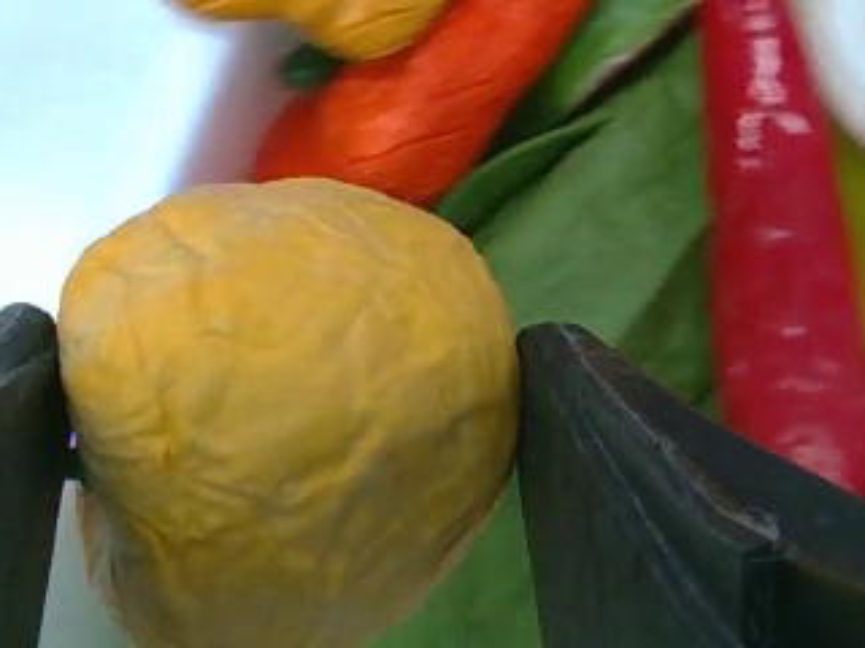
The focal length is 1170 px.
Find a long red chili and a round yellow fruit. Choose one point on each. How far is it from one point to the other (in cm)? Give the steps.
Long red chili: at (787, 309), depth ≈ 23.1 cm
Round yellow fruit: at (285, 322), depth ≈ 11.7 cm
Difference in the image plane ≈ 9.8 cm
Depth difference = 23.1 − 11.7 = 11.4 cm
Total distance = √(difference in the image plane² + depth difference²) = √(9.8² + 11.4²) = 15.0 cm
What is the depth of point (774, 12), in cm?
24.6
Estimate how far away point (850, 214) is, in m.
0.248
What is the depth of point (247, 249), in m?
0.122
